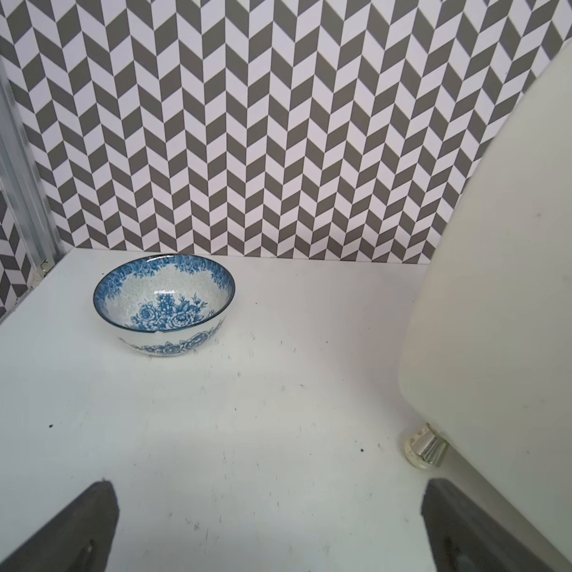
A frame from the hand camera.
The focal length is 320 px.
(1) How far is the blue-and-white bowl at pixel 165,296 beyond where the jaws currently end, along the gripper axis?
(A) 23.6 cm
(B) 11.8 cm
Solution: A
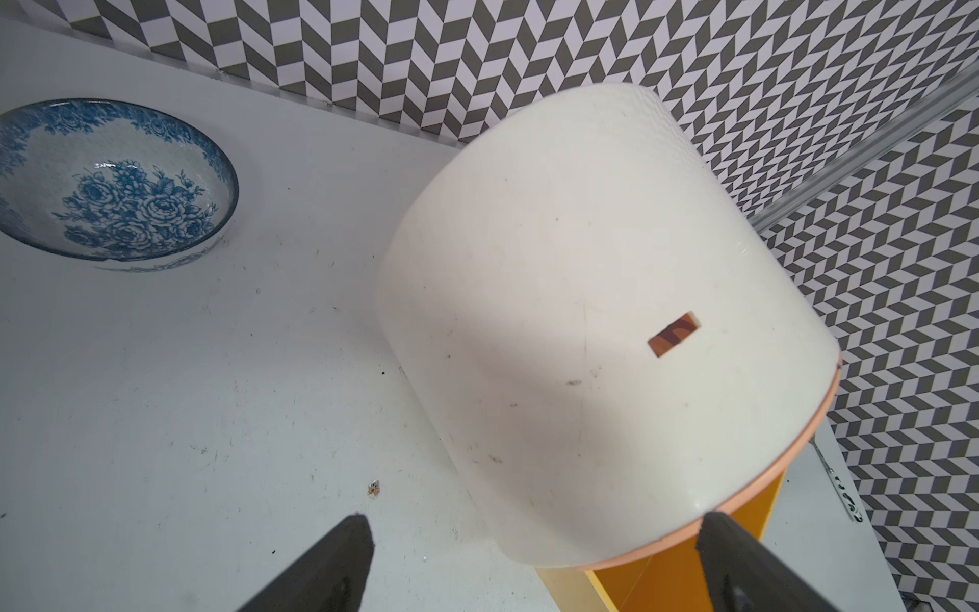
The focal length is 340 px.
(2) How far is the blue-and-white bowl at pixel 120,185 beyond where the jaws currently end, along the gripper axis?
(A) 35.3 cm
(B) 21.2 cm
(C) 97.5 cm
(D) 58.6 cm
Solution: B
